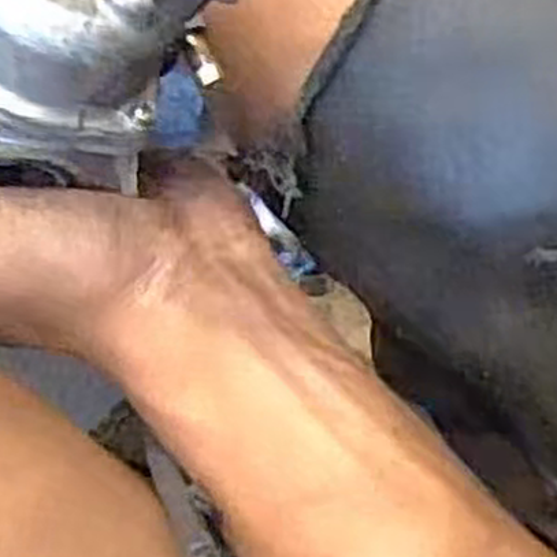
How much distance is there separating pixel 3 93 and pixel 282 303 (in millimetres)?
91

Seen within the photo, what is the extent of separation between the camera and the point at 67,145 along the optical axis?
253 millimetres

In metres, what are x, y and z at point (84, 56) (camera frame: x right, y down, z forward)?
(-0.041, -0.047, 0.228)

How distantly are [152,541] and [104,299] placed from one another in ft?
0.192

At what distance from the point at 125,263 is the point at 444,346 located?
124 mm

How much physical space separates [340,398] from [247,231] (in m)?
0.052

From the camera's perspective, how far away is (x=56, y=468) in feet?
0.800

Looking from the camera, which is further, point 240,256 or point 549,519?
point 549,519

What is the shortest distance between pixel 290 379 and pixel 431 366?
0.099 m

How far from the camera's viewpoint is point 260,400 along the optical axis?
26.6 centimetres

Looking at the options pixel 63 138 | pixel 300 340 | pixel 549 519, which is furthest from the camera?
pixel 549 519

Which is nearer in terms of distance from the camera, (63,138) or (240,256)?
(63,138)

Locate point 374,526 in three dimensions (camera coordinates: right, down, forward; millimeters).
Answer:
(22, 57, 254)

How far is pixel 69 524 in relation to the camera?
23.4 centimetres

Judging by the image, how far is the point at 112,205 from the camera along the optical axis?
0.268 meters

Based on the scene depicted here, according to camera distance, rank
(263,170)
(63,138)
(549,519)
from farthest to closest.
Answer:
(549,519), (263,170), (63,138)

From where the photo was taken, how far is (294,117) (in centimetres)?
30.4

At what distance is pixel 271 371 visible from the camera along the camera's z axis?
267 mm

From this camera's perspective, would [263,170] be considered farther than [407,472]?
Yes

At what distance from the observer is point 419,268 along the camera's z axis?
0.327m

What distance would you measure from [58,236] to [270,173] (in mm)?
82

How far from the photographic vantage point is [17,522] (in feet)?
0.744

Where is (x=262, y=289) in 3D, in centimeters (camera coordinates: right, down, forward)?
(-0.4, 0.3, 28.1)
